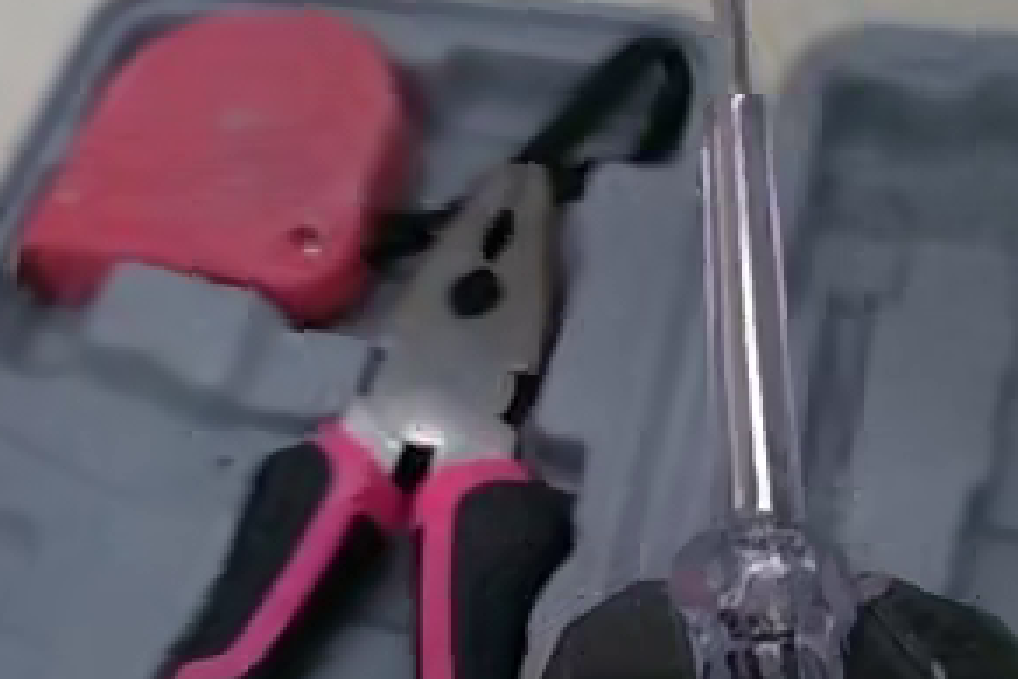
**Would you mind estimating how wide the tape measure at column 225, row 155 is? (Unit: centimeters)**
5.9cm

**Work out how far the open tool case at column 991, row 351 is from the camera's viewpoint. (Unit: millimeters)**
197mm

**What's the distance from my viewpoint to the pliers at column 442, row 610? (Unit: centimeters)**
18.4cm

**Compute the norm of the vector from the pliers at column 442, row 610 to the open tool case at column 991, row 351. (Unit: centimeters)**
8.5cm

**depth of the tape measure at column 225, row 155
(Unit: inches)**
8.9in

